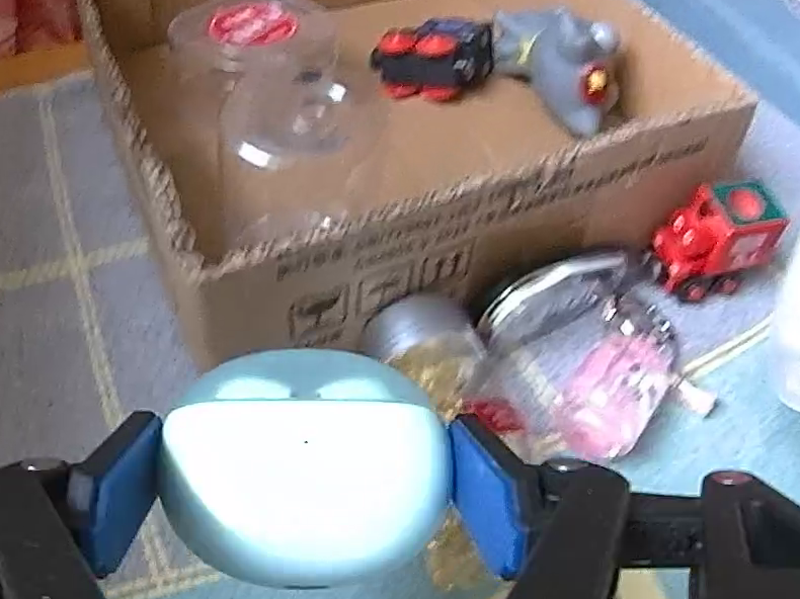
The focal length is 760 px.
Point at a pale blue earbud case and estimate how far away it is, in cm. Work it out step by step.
Position in the image: (302, 472)
Edge pixels: (158, 468), (452, 468)
Size in the image = 452 - 158 = 294 px
Physical size ~ 5.3 cm
Distance from the camera = focal length * physical size / size in the image = 760 * 5.3 / 294 = 13.7 cm
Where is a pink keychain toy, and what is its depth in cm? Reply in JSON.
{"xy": [606, 380], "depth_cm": 24.5}
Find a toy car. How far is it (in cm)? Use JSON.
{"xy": [433, 62], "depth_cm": 35.5}
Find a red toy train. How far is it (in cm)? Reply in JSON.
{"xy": [717, 229], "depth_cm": 27.4}
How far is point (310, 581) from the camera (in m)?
0.12
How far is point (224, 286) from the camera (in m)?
0.21
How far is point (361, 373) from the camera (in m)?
0.14
